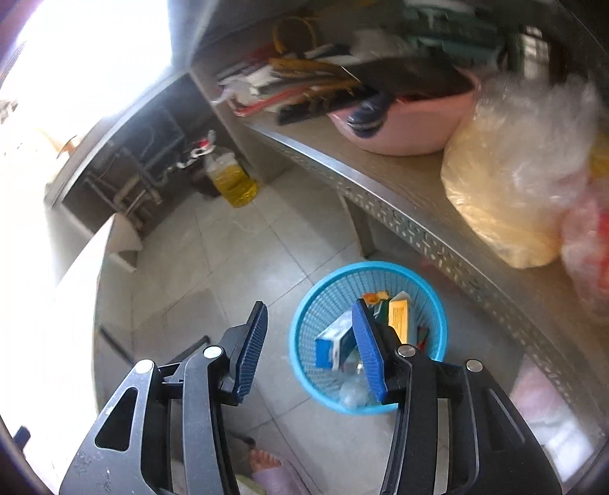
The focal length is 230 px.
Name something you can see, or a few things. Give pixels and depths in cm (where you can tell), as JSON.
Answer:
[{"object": "yellow box", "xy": [400, 316], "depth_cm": 32.5}, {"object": "perforated metal shelf", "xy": [419, 229], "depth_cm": 23.3}, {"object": "pink basin", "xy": [411, 126], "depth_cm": 22.8}, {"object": "oil jug", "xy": [232, 179], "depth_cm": 95.3}, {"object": "blue-and-white carton", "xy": [333, 339]}, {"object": "blue mesh waste basket", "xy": [308, 324]}]

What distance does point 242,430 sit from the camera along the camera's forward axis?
467 millimetres

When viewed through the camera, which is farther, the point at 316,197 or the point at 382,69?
the point at 316,197

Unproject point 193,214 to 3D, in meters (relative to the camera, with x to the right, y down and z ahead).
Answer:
(-0.665, -0.203, 1.184)

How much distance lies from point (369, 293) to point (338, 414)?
11.57 inches

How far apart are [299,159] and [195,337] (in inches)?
26.18

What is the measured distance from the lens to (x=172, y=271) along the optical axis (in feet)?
3.167

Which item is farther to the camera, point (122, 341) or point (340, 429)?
point (122, 341)

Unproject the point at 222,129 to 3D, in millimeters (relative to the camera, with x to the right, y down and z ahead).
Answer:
(-414, -558, 916)

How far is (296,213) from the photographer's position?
2.819 ft

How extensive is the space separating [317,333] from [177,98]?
1.322 meters

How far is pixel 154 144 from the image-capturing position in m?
1.023

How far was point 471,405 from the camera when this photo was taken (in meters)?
0.046

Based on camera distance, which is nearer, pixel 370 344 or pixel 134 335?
pixel 370 344

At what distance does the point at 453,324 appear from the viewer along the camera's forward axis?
44.6 cm

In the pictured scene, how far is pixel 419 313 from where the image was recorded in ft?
1.187

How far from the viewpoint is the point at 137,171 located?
43.21 inches

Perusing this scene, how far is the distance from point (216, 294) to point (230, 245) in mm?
215
